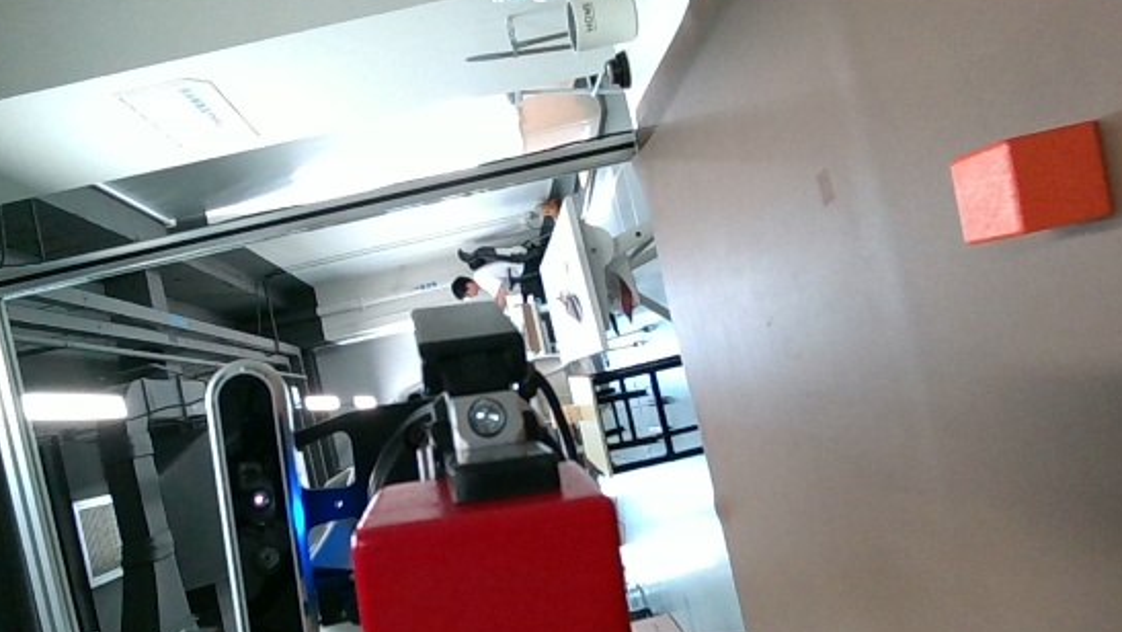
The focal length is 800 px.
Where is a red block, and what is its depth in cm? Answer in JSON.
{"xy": [1028, 183], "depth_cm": 40.5}
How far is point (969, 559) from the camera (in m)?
0.621
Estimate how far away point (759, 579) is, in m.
1.257
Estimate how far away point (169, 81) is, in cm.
282.9
